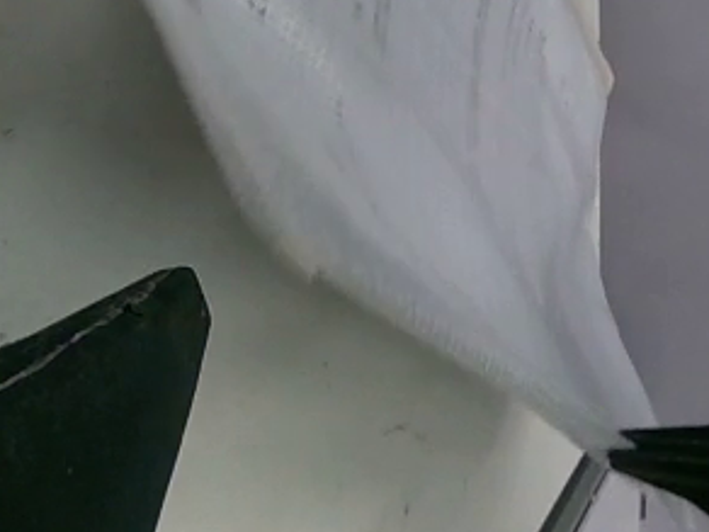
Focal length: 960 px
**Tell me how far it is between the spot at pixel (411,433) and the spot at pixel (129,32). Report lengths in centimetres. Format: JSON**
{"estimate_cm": 19.3}

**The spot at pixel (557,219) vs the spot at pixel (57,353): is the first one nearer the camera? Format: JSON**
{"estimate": false}

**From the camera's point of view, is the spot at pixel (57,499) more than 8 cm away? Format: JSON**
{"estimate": true}

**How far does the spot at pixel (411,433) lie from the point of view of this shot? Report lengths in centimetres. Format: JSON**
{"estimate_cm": 34.9}

